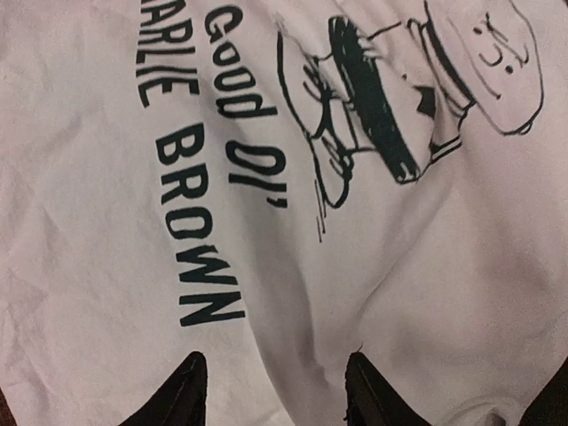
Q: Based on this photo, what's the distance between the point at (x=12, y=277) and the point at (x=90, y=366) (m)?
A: 0.070 meters
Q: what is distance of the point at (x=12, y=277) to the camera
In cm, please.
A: 12.9 centimeters
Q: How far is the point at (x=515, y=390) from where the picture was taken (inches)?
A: 4.8 inches
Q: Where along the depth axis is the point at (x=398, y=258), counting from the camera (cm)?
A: 12.4 centimeters
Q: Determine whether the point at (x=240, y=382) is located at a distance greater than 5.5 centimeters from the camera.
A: yes
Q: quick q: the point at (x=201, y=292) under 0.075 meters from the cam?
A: no
